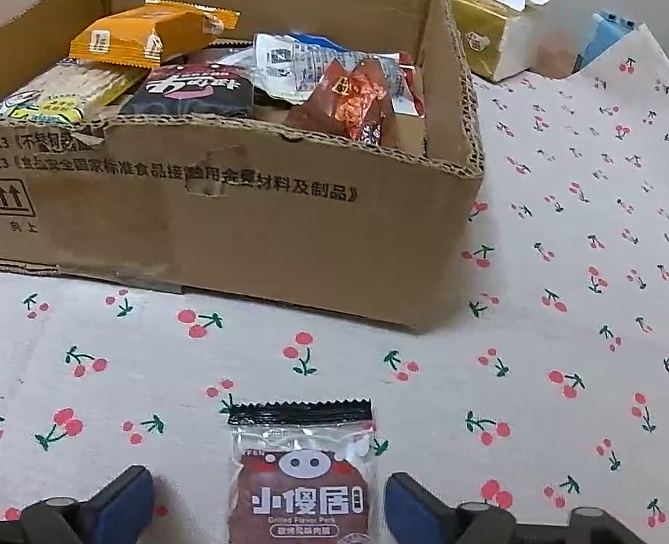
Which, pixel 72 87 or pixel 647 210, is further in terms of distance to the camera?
pixel 647 210

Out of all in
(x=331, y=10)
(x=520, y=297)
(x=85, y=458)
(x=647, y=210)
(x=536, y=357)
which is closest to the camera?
(x=85, y=458)

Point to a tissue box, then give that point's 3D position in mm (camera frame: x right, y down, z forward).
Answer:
(488,35), at (121, -185, 359)

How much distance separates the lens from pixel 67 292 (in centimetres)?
19.4

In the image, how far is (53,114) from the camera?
0.736 feet

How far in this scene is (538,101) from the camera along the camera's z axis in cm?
37.8

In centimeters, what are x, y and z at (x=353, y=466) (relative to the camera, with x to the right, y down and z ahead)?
(0.7, 6.3, 16.1)

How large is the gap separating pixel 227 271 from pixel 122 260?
0.042m

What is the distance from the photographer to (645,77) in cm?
34.6

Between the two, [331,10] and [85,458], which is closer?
[85,458]

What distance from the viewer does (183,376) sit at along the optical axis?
6.91 inches

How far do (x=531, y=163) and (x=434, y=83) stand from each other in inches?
3.11

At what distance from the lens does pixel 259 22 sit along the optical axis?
0.349 m

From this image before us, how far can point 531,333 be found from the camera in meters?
0.210

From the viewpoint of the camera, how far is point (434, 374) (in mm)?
189

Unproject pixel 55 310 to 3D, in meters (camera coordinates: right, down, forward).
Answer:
(-0.112, 0.013, 0.188)

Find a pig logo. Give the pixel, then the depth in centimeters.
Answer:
[300, 502], 15.0 centimeters

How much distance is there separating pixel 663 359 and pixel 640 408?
0.038m

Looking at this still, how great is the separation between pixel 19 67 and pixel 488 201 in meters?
0.284
